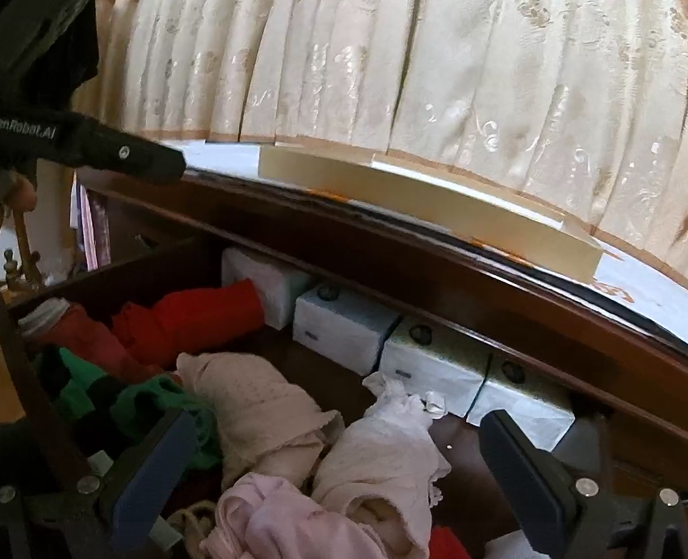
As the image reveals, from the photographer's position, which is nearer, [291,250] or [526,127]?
[291,250]

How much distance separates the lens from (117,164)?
0.118 meters

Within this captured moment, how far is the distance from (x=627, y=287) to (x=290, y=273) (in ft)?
1.080

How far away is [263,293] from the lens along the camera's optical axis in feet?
1.128

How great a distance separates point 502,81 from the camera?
594mm

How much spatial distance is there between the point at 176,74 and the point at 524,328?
122.8 cm

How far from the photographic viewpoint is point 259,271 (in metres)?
0.334

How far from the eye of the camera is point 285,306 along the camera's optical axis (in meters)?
0.339

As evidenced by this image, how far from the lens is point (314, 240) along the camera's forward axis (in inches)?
9.91

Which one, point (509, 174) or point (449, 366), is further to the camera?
point (509, 174)

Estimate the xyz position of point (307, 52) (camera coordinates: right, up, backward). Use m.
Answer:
(-0.090, 0.599, -0.757)

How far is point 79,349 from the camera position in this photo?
0.174 metres

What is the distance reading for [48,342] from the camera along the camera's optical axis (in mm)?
164

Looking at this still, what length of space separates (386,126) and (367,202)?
58.7 centimetres

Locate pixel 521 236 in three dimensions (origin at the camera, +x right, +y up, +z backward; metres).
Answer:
(0.123, 0.032, -0.215)

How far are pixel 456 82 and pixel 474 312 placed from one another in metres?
0.660

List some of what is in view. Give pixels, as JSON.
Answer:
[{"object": "open drawer", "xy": [36, 374]}]

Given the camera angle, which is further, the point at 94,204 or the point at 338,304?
the point at 94,204
